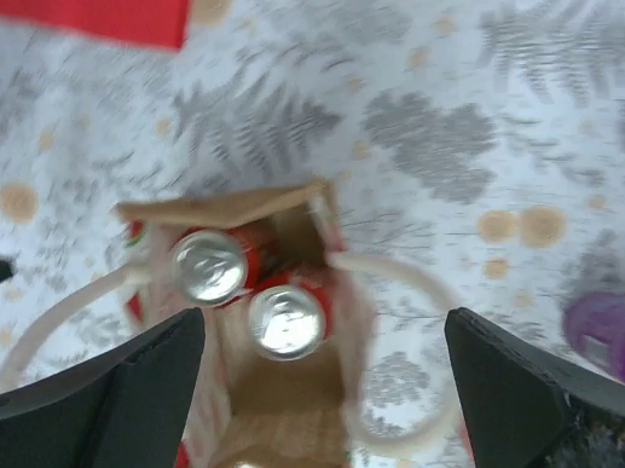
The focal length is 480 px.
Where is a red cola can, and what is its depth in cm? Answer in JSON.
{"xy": [291, 305], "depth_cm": 33.1}
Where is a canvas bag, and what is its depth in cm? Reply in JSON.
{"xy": [283, 417], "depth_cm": 42.3}
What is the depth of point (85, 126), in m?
0.45
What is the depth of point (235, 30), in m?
0.43
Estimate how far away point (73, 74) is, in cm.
44.0
